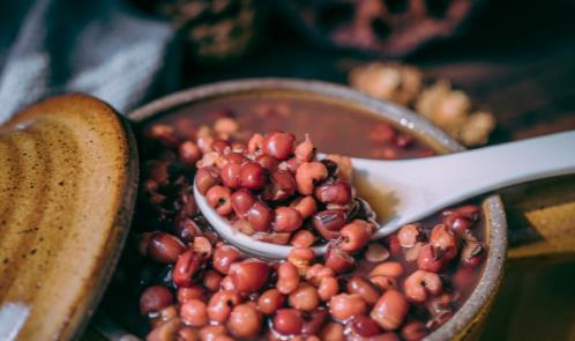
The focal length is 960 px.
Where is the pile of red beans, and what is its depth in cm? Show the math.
Location: (283, 191)
Endpoints: (198, 163), (373, 225)
Size in pixels = sqrt((373 - 198)^2 + (225 - 163)^2) = 186 px
Actual size: about 4.8 cm
Depth = focal length * actual size / size in pixels = 960 * 4.8 / 186 = 24.8 cm
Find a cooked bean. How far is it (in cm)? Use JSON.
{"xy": [346, 306], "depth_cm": 23.5}
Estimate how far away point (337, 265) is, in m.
0.244
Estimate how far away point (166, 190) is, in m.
0.262
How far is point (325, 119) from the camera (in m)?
0.293
